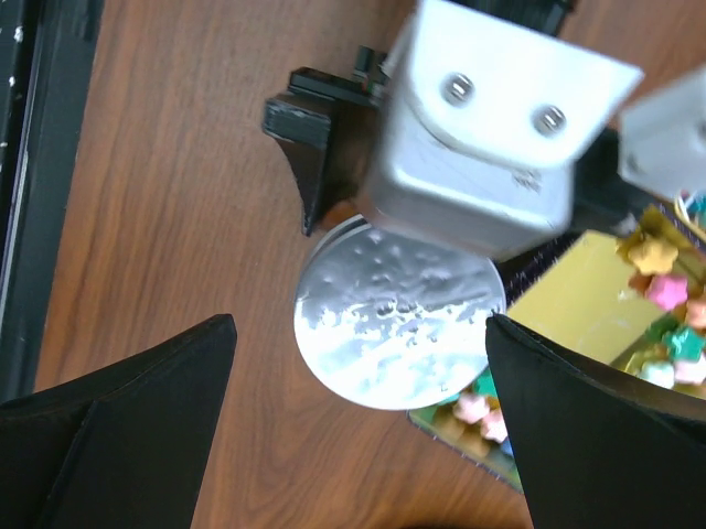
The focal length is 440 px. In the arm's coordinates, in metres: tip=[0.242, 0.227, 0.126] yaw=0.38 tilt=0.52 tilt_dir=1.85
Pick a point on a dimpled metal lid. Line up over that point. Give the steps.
Dimpled metal lid: at (393, 309)
Spot straight below the gripper: (355, 300)
Offset right in the image ≈ 0.014 m
Offset up in the image ≈ -0.005 m
Image right, in the arm's axes = (cos(yaw), sin(yaw)) = (cos(0.38), sin(0.38)) = (0.929, 0.371)
Image up, in the arm's axes = (-sin(yaw), cos(yaw)) = (-0.371, 0.929)
Move = offset right × image right + offset up × image up = 0.014 × (0.929, 0.371) + (-0.005) × (-0.371, 0.929) = (0.015, 0.001) m
New position = tip + move = (0.242, 0.227) + (0.015, 0.001) = (0.257, 0.228) m
Length of the move = √(0.015² + 0.001²) = 0.015 m
Lined up to begin with (within 0.02 m)? 0.015 < 0.02, so yes
